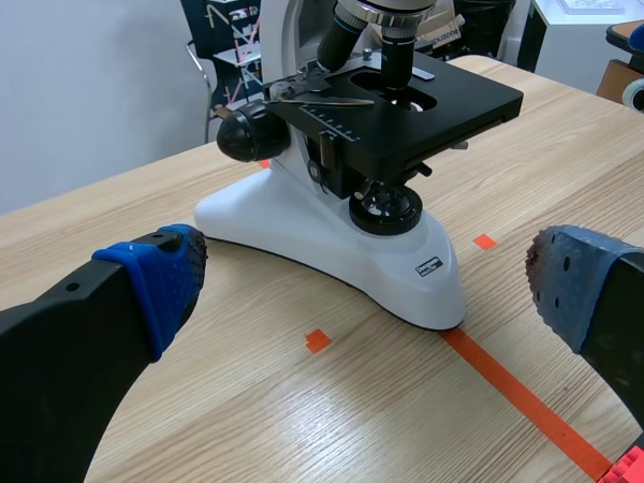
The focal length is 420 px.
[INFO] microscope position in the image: 340,236
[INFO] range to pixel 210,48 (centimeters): 131.5
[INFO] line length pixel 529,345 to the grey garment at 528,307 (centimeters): not visible
